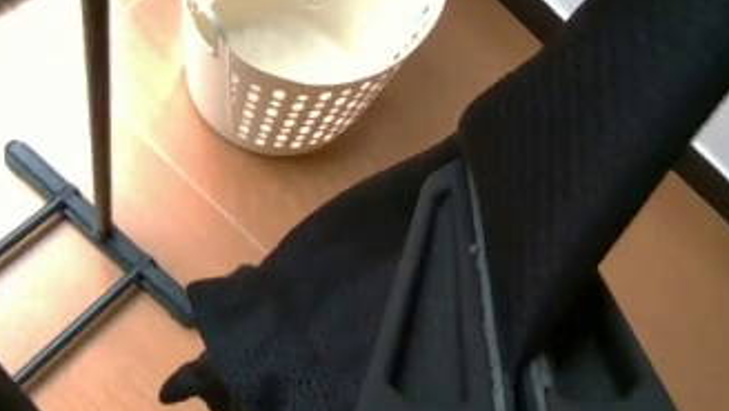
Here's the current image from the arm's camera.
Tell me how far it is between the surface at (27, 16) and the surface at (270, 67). 43.0 cm
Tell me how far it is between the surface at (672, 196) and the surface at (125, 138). 119.7 cm
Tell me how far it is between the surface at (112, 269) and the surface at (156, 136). 26.3 cm
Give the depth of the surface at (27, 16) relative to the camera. 134.4 cm
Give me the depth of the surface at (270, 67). 144.0 cm
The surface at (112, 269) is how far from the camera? 120.5 cm
